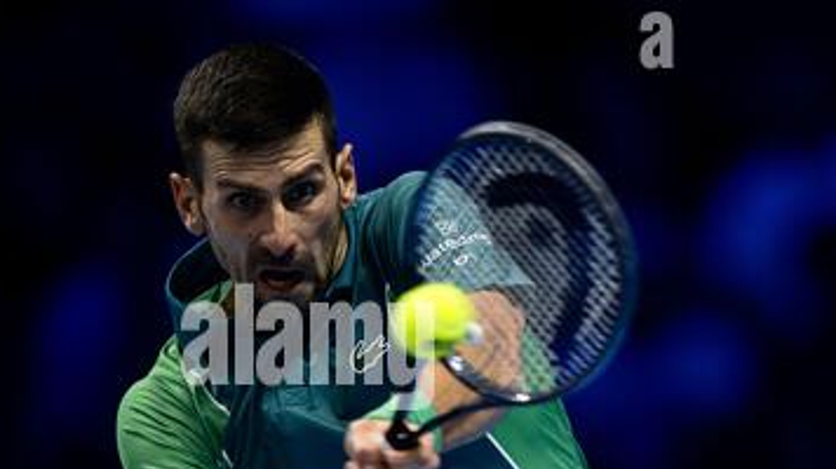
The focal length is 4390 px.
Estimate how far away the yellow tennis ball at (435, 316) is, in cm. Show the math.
Edge pixels: (390, 326), (479, 327)
True size ≈ 12.5 cm
Size in pixels = √((479 - 390)² + (327 - 326)²) = 89 px
Depth = focal length × true size / size in pixels = 4390 × 12.5 / 89 = 616.6 cm
